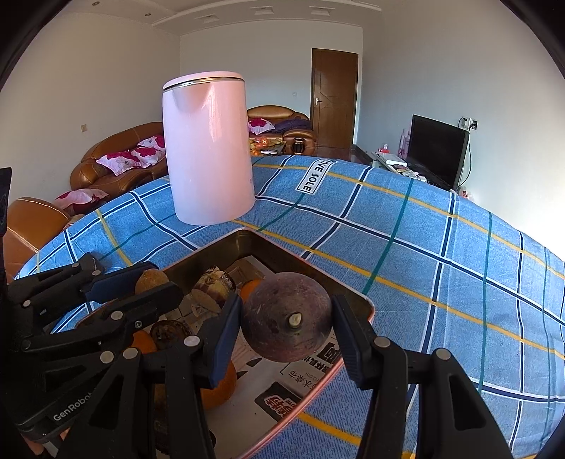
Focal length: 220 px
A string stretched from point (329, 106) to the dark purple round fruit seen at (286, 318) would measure 445 cm.
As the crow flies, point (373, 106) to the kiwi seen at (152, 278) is 381 cm.
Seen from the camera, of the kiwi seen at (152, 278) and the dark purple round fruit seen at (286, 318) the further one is the kiwi.
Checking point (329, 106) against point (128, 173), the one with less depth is point (128, 173).
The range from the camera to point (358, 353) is 7 cm.
